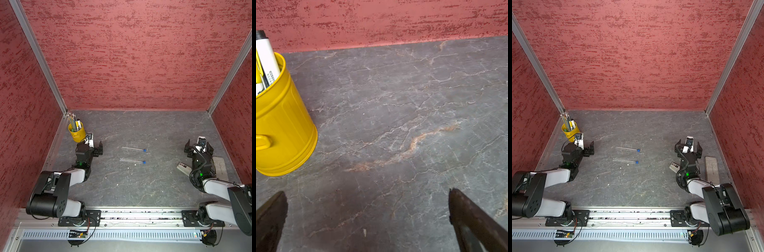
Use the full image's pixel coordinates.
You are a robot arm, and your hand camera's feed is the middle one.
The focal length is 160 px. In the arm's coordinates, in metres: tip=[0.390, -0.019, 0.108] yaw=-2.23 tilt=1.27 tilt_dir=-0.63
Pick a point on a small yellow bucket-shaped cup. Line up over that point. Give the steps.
Small yellow bucket-shaped cup: pixel (282, 122)
Spot straight below the gripper: (375, 234)
Error right in the picture ≈ -0.092 m
Error up in the picture ≈ 0.078 m
Picture right, in the arm's axes = (cos(yaw), sin(yaw)) = (cos(-2.23), sin(-2.23)) = (-0.612, -0.790)
Picture up, in the arm's axes = (-sin(yaw), cos(yaw)) = (0.790, -0.612)
Move = error right × picture right + error up × picture up = -0.092 × (-0.612, -0.790) + 0.078 × (0.790, -0.612) = (0.118, 0.025) m
Goal = tip + move = (0.390, -0.019) + (0.118, 0.025) = (0.508, 0.006) m
Length of the move = √(0.118² + 0.025²) = 0.121 m
Lined up already (within 0.02 m)? 0.121 ≥ 0.02, so no
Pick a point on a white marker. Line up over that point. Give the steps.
White marker: pixel (266, 56)
Spot straight below the gripper: (375, 234)
Error right in the picture ≈ -0.110 m
Error up in the picture ≈ 0.129 m
Picture right, in the arm's axes = (cos(yaw), sin(yaw)) = (cos(-2.23), sin(-2.23)) = (-0.612, -0.790)
Picture up, in the arm's axes = (-sin(yaw), cos(yaw)) = (0.790, -0.612)
Move = error right × picture right + error up × picture up = -0.110 × (-0.612, -0.790) + 0.129 × (0.790, -0.612) = (0.169, 0.008) m
Goal = tip + move = (0.390, -0.019) + (0.169, 0.008) = (0.559, -0.011) m
Length of the move = √(0.169² + 0.008²) = 0.169 m
Lined up already (within 0.02 m)? 0.169 ≥ 0.02, so no
